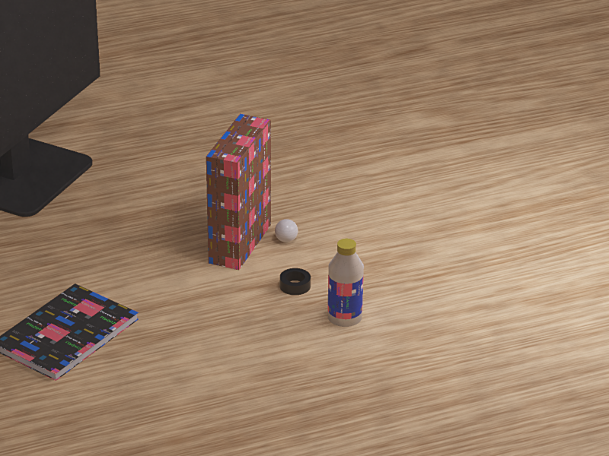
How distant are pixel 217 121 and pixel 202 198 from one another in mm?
269

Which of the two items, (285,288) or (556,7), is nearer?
(285,288)

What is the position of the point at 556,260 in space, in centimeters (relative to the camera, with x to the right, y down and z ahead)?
(42.8, 5.5, 328.4)

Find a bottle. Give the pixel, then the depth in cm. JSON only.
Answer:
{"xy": [345, 286], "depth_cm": 307.6}

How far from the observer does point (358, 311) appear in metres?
3.118

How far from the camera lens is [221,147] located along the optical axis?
3171 mm

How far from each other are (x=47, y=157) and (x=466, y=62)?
883 millimetres

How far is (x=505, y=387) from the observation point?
117.91 inches

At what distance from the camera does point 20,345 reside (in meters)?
3.049

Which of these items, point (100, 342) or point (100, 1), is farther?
point (100, 1)

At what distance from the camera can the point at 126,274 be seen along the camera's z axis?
323.7cm

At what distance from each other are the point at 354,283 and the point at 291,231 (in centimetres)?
25.7

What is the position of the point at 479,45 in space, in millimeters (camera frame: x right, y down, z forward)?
(355, -372, 3920)

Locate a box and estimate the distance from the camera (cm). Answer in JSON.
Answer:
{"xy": [238, 191], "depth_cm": 316.4}

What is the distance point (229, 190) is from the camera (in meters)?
3.167

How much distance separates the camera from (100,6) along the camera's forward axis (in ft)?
13.278

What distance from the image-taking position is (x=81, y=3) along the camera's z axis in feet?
11.456

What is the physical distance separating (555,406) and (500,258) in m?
0.400

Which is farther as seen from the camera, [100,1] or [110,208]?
[100,1]
